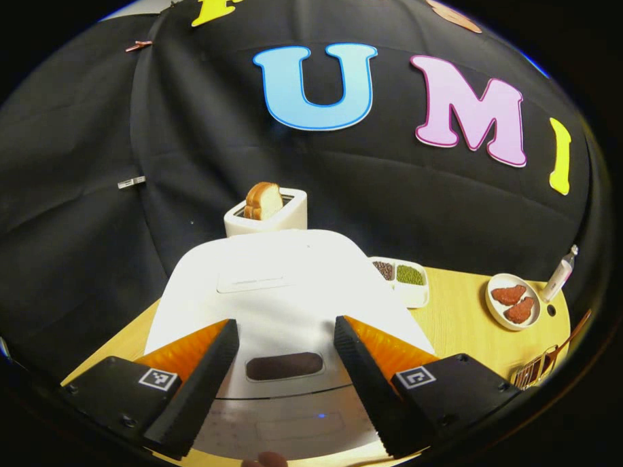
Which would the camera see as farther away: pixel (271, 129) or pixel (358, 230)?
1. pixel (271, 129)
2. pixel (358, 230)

2.

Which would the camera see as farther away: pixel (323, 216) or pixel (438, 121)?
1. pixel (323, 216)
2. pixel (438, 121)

1.

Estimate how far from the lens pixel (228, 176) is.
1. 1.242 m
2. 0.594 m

2.

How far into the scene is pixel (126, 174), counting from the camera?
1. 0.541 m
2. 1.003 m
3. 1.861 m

1.

